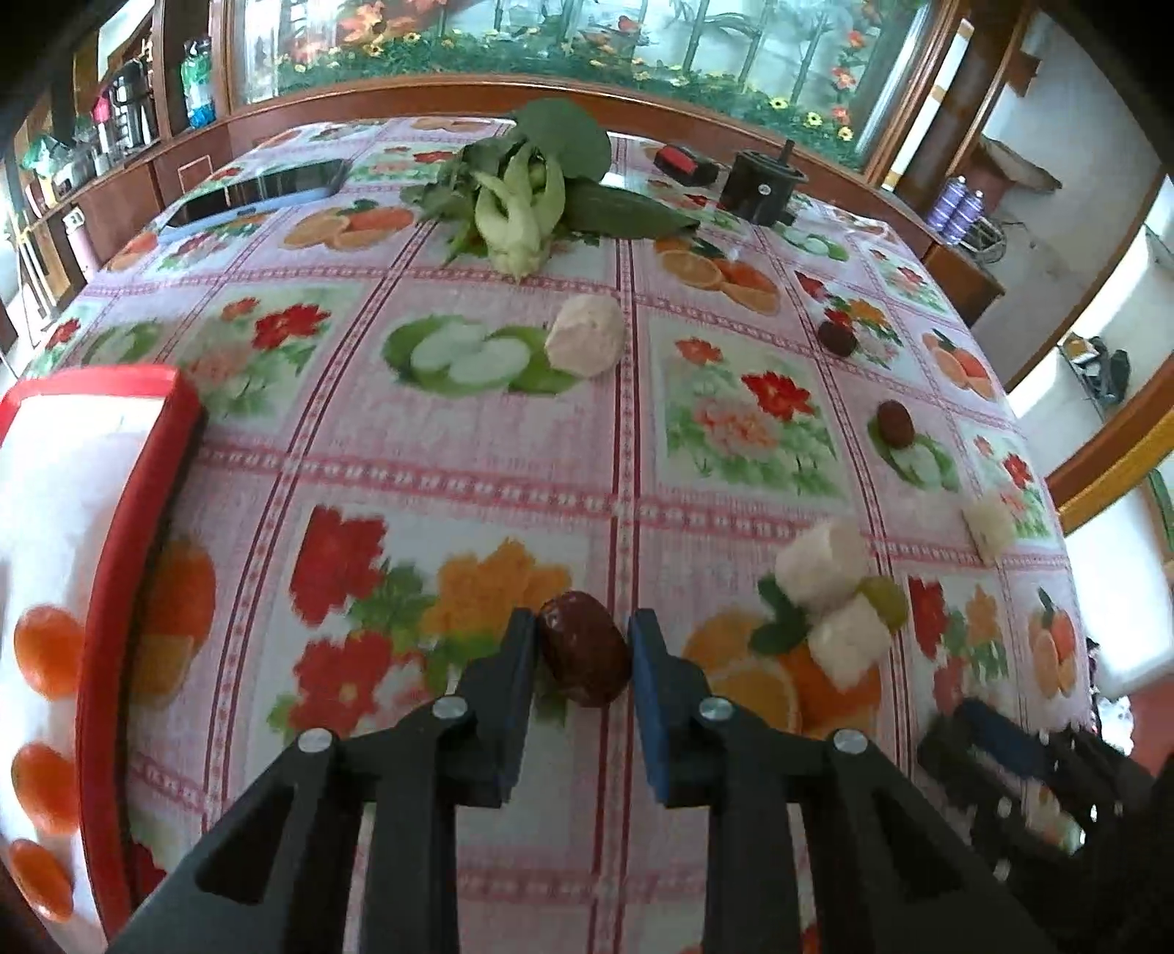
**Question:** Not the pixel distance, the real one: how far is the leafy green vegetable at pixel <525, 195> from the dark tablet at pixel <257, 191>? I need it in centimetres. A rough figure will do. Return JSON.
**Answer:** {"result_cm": 25}

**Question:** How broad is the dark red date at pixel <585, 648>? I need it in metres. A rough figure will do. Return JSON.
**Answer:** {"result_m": 0.02}

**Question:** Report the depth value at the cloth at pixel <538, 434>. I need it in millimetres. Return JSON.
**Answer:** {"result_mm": 163}

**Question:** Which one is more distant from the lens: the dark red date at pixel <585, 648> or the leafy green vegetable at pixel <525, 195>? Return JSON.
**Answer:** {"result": "leafy green vegetable"}

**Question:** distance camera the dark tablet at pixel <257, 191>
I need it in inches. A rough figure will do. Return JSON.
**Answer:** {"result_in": 9}

